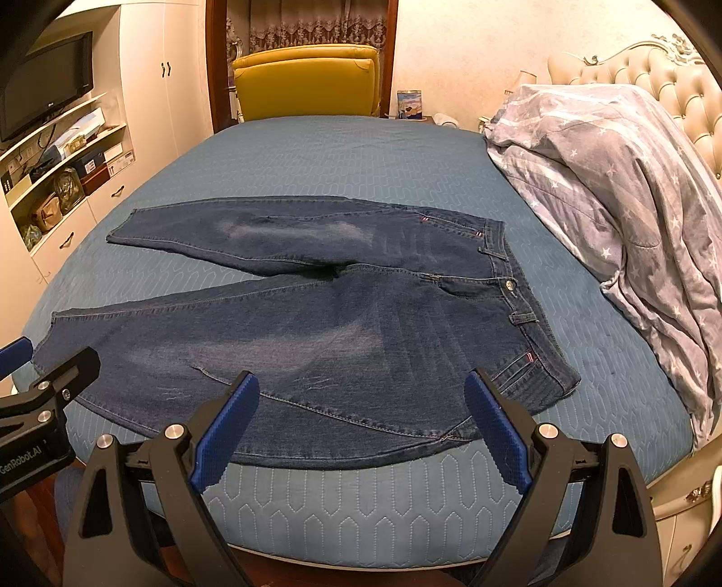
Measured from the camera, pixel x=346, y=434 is 263 millimetres away.
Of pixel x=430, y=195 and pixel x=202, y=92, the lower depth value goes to pixel x=430, y=195.
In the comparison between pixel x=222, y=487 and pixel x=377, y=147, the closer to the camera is pixel x=222, y=487.
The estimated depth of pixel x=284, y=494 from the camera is 219 millimetres.
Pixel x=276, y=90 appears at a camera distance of 1175 millimetres.
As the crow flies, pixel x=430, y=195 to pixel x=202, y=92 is 2390 millimetres.
